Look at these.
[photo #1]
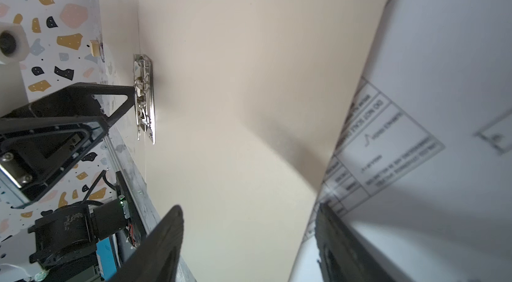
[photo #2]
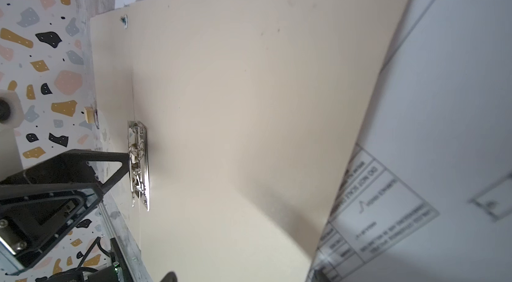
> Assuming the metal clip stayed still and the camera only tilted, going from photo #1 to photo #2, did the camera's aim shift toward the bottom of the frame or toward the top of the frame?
toward the top of the frame
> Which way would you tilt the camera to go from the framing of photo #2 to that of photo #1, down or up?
down
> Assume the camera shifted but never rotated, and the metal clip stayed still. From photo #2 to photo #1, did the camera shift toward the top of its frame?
no
